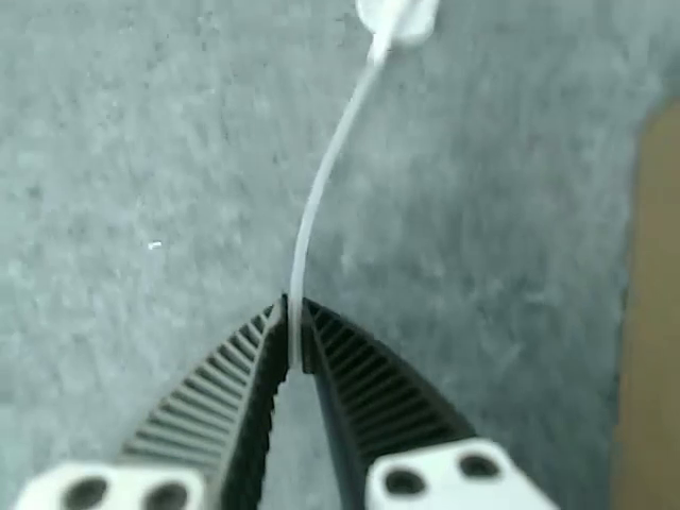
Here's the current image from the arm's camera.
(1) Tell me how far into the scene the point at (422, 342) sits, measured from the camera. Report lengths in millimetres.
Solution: 150 mm
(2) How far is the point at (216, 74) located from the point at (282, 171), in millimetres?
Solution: 42 mm
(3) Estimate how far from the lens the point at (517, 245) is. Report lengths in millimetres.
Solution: 150 mm
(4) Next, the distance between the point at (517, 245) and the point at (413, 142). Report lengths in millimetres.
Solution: 47 mm
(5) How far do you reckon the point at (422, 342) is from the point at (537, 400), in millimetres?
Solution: 38 mm
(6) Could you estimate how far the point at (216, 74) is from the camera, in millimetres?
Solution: 166 mm
